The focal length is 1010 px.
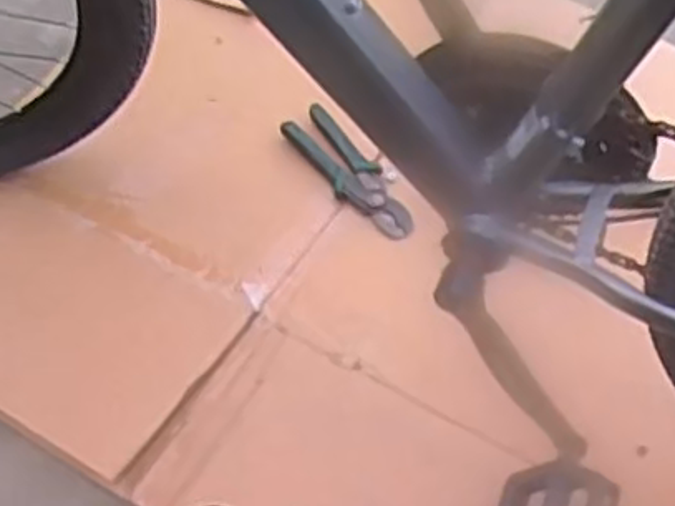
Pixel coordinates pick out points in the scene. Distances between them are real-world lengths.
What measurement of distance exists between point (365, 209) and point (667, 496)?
0.376m

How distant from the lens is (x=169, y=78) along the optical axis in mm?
1064

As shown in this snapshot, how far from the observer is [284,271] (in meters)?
0.936

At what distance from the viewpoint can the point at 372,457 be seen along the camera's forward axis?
0.842m

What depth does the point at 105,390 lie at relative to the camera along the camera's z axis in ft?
2.856

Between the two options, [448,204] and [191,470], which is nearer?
[448,204]

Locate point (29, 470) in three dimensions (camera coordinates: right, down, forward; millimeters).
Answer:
(-256, 181, 848)

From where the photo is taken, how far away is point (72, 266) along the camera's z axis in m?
0.944

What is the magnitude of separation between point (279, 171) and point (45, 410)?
315mm

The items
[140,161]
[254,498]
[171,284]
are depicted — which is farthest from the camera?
[140,161]

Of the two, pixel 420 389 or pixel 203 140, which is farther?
pixel 203 140

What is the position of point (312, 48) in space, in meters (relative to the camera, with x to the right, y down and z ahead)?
(-0.014, -0.113, 0.563)

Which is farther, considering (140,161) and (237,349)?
(140,161)

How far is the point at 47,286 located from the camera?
93.1 cm

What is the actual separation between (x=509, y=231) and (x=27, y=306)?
493mm

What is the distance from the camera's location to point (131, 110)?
1.058 m

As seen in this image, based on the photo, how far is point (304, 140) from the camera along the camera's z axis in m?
1.007

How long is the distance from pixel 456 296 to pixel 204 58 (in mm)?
545

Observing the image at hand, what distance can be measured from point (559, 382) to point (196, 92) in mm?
507

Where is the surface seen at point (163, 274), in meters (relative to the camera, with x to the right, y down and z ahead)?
(-0.158, 0.020, 0.922)

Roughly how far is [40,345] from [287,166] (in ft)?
0.946

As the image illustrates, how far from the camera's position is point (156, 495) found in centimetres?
83.3

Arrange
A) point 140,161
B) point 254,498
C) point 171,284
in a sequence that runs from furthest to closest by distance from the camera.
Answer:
point 140,161, point 171,284, point 254,498
